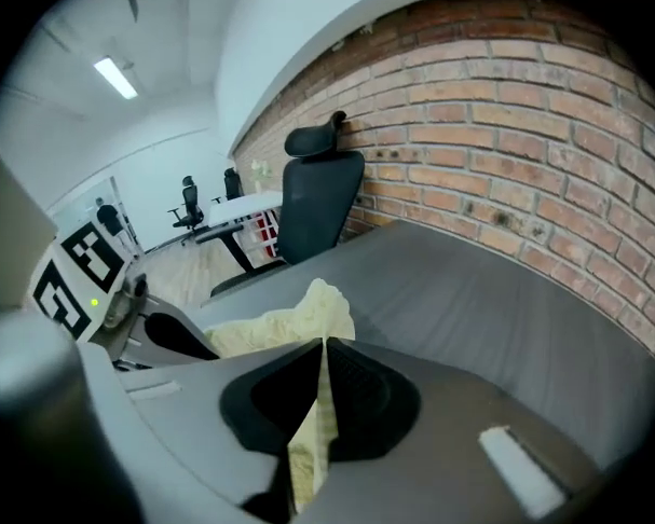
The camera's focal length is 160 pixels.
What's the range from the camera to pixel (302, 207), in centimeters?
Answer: 68.9 cm
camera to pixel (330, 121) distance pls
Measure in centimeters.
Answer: 43.8 cm
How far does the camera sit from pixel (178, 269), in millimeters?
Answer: 1862 mm
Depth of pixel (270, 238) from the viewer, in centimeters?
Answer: 107.0 cm
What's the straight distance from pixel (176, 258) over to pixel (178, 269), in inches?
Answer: 20.3 in
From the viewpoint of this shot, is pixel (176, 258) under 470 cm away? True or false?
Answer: true
